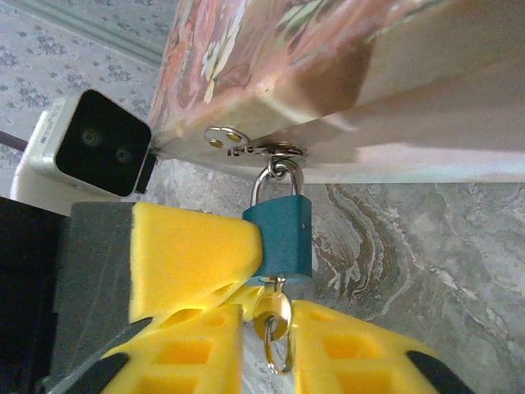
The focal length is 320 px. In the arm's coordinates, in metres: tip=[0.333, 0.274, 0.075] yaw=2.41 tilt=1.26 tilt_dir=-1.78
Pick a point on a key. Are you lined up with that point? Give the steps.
Key: at (273, 314)
Spot straight below the gripper: (267, 318)
Offset right in the picture ≈ 0.003 m
Offset up in the picture ≈ 0.001 m
Picture right, in the arm's axes = (cos(yaw), sin(yaw)) = (cos(2.41), sin(2.41)) = (-0.744, 0.668)
Picture up, in the arm's axes = (-sin(yaw), cos(yaw)) = (-0.668, -0.744)
Move = offset right * picture right + offset up * picture up = 0.003 * (-0.744, 0.668) + 0.001 * (-0.668, -0.744) = (-0.003, 0.001) m
New position = tip + move = (0.333, 0.274) + (-0.003, 0.001) = (0.330, 0.275) m
Length of the move = sqrt((-0.003)^2 + 0.001^2) = 0.003 m
Lined up (within 0.02 m)? 0.003 < 0.02, so yes
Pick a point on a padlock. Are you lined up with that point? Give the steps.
Padlock: at (281, 236)
Spot straight below the gripper: (267, 318)
Offset right in the picture ≈ 0.012 m
Offset up in the picture ≈ 0.021 m
Picture right, in the arm's axes = (cos(yaw), sin(yaw)) = (cos(2.41), sin(2.41)) = (-0.744, 0.668)
Picture up, in the arm's axes = (-sin(yaw), cos(yaw)) = (-0.668, -0.744)
Move = offset right * picture right + offset up * picture up = 0.012 * (-0.744, 0.668) + 0.021 * (-0.668, -0.744) = (-0.023, -0.008) m
New position = tip + move = (0.333, 0.274) + (-0.023, -0.008) = (0.310, 0.266) m
Length of the move = sqrt((-0.023)^2 + (-0.008)^2) = 0.024 m
Lined up (within 0.02 m)? 0.024 >= 0.02, so no
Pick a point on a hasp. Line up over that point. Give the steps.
Hasp: at (271, 149)
Spot straight below the gripper: (267, 318)
Offset right in the picture ≈ 0.013 m
Offset up in the picture ≈ 0.052 m
Picture right, in the arm's axes = (cos(yaw), sin(yaw)) = (cos(2.41), sin(2.41)) = (-0.744, 0.668)
Picture up, in the arm's axes = (-sin(yaw), cos(yaw)) = (-0.668, -0.744)
Move = offset right * picture right + offset up * picture up = 0.013 * (-0.744, 0.668) + 0.052 * (-0.668, -0.744) = (-0.044, -0.030) m
New position = tip + move = (0.333, 0.274) + (-0.044, -0.030) = (0.289, 0.244) m
Length of the move = sqrt((-0.044)^2 + (-0.030)^2) = 0.053 m
Already lined up (within 0.02 m)? 0.053 >= 0.02, so no
